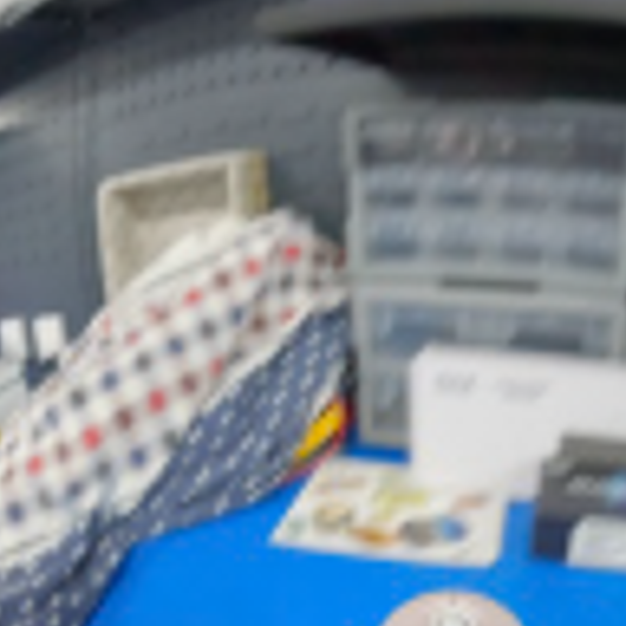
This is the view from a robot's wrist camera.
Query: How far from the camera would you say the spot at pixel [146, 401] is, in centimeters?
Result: 52.8 cm.
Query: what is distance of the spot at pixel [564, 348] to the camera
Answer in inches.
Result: The depth is 21.1 in.
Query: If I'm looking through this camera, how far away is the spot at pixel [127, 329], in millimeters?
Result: Depth: 606 mm.
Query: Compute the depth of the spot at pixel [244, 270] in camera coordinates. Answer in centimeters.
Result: That's 61.5 cm.
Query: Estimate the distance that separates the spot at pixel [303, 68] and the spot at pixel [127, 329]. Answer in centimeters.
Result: Around 42.6 cm, point to point.
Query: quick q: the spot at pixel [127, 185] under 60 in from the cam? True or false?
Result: True
